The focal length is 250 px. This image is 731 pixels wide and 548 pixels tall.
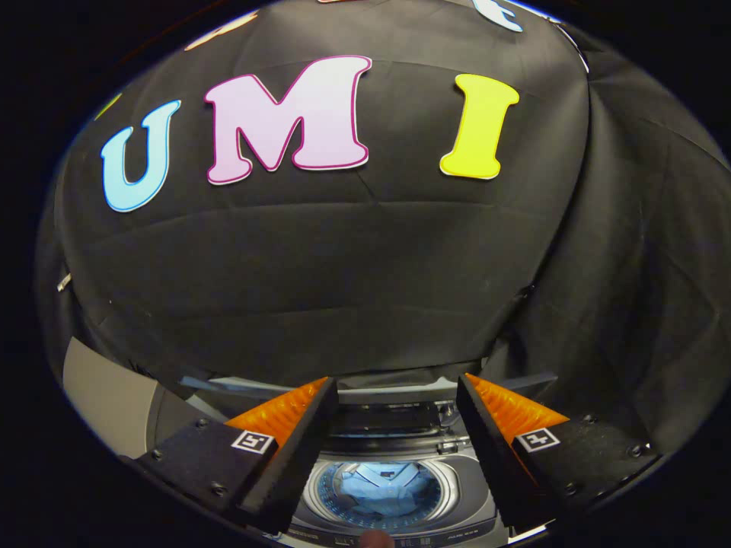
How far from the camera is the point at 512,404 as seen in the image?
89mm

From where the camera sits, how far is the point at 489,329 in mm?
791

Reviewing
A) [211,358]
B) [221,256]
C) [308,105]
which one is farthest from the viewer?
[211,358]

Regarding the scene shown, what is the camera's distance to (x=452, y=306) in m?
0.714

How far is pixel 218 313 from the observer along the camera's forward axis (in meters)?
0.677

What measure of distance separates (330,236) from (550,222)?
2.041 ft

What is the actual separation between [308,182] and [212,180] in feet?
0.811

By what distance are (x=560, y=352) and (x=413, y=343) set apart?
1.690ft

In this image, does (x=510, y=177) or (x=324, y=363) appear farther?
(x=324, y=363)

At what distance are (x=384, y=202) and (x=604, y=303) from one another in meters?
0.680

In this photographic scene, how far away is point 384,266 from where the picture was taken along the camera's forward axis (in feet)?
2.055

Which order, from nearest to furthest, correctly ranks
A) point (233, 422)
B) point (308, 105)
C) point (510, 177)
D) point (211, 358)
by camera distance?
point (233, 422), point (308, 105), point (510, 177), point (211, 358)

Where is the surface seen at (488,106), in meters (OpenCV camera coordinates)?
(0.247, -0.429, 0.356)

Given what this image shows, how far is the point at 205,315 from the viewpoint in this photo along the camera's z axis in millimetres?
677

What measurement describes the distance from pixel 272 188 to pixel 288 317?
1.380ft

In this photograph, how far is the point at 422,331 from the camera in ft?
2.515

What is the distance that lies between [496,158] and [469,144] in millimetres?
80

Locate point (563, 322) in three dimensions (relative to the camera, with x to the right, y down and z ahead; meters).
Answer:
(0.611, 0.176, 0.568)

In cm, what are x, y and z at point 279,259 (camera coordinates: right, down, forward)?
(-22.0, -4.3, 60.0)

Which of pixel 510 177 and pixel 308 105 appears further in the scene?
pixel 510 177

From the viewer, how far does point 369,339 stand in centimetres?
77.0

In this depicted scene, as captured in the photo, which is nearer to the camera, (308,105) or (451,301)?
(308,105)

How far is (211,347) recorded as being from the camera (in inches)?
29.35
